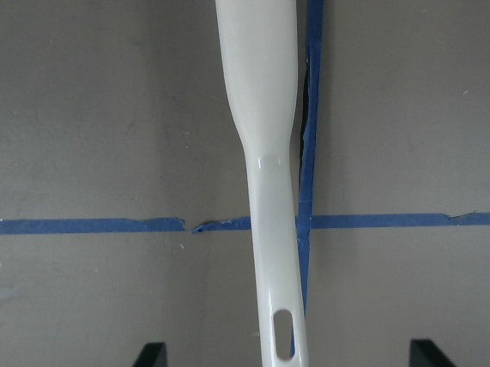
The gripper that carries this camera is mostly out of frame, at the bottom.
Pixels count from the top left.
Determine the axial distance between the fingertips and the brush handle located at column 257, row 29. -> About 1.6 in.
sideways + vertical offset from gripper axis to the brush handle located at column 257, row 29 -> Move the gripper 0.5 in to the left and 5.5 in up.
